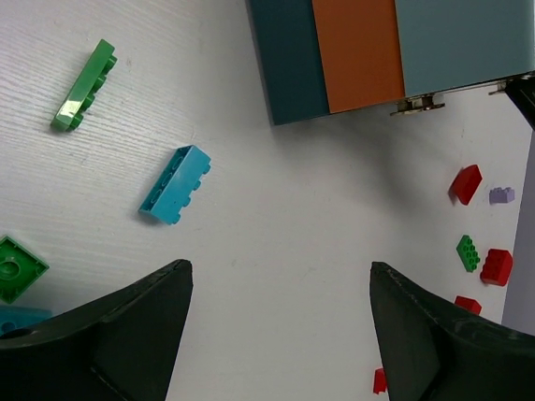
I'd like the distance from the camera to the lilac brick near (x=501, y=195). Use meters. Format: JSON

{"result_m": 0.658}

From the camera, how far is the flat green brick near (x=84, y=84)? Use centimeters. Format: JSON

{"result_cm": 24.6}

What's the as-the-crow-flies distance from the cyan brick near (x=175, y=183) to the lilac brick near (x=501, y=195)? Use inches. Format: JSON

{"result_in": 23.6}

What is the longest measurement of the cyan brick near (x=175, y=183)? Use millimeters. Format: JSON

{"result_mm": 64}

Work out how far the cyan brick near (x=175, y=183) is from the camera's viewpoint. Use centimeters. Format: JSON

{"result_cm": 28.3}

